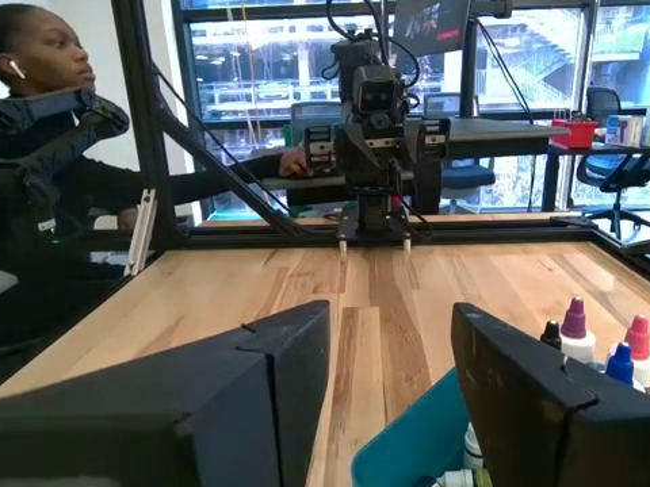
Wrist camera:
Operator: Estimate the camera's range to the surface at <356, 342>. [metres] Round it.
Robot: 0.46 metres
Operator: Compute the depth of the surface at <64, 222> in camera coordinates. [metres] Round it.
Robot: 0.84 metres
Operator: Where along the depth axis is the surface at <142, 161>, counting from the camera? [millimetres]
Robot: 731 millimetres
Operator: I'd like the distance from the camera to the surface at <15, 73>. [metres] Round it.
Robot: 0.90 metres
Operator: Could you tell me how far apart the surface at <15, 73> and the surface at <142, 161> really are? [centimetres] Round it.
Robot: 41 centimetres
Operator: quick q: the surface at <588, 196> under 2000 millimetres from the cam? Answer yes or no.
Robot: no
